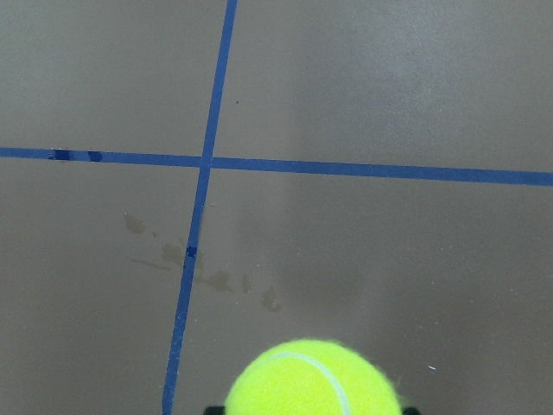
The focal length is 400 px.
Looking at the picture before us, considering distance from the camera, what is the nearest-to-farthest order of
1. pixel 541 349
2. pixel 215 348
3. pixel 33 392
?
pixel 541 349
pixel 215 348
pixel 33 392

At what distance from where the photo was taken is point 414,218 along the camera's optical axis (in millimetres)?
309

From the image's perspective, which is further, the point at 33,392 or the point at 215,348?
the point at 33,392

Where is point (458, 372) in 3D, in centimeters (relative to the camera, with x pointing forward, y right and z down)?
(28.3, 12.9, 11.8)

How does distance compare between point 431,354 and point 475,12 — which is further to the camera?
point 475,12

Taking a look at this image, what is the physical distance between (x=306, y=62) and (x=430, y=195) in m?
0.157

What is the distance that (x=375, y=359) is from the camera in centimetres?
29.6

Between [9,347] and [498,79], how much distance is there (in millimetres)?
482

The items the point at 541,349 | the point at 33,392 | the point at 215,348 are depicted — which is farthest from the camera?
the point at 33,392

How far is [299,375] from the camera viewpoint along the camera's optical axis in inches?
5.31

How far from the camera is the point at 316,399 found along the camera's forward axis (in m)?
0.128

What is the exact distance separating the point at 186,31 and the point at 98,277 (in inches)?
9.68

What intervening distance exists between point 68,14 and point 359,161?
1.146 feet

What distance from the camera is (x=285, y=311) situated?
0.317m

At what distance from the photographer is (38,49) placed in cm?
42.4

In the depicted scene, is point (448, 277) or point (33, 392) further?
point (33, 392)

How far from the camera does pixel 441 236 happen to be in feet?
0.992

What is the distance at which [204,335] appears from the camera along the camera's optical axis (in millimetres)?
327

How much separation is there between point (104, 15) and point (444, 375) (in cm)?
45.5

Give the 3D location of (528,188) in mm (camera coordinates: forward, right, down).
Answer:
(295, 187, -13)

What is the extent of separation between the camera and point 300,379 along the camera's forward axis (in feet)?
0.440

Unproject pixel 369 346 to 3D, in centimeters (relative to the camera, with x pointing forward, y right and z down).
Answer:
(29.9, 6.9, 10.5)

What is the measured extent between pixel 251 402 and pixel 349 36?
312mm
